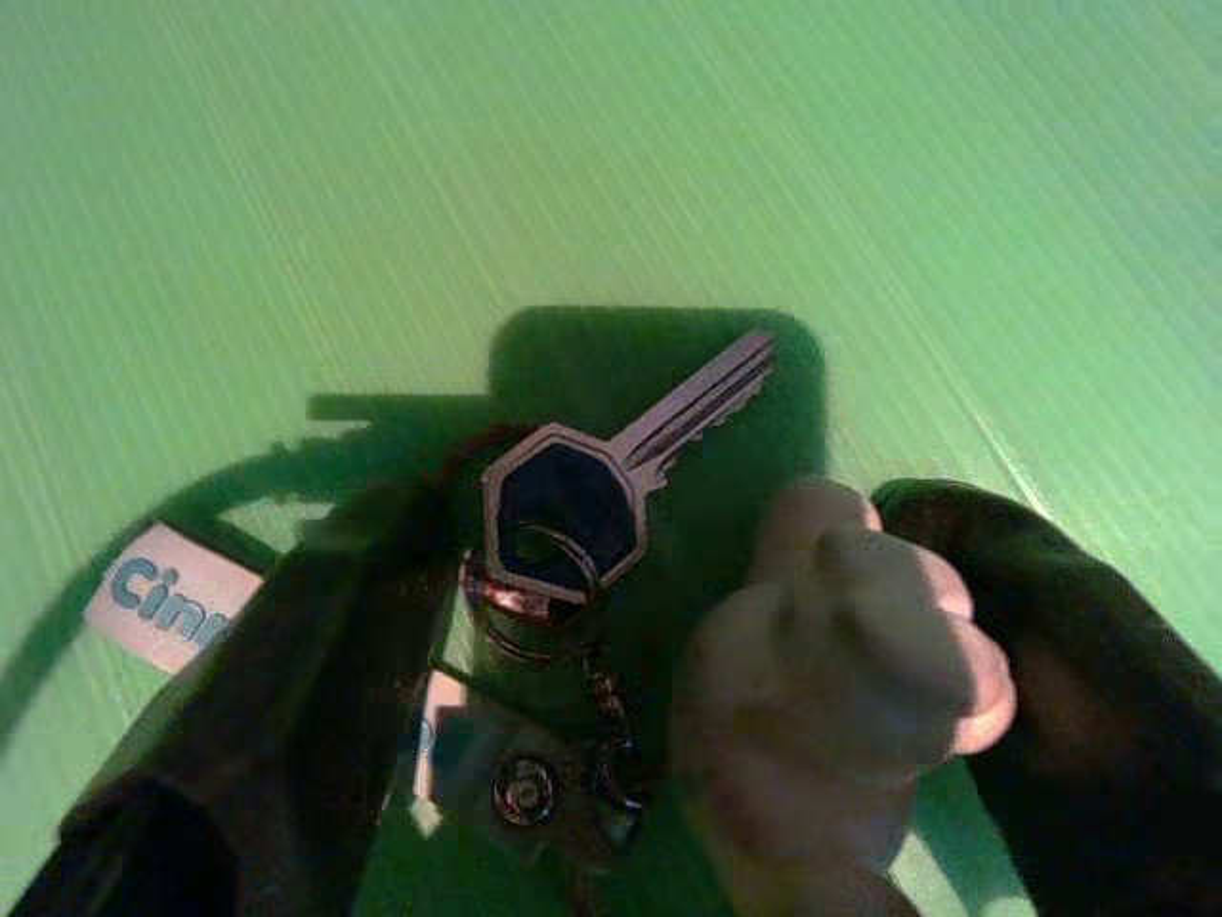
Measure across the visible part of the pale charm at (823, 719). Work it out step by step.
True size: about 3.9 cm
Opposite edges: (720, 877), (932, 553)
Apparent size = sqrt((932 - 720)^2 + (877 - 553)^2) = 387 px
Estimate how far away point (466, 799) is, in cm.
9.8
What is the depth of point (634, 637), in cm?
10.3
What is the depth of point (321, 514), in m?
0.109
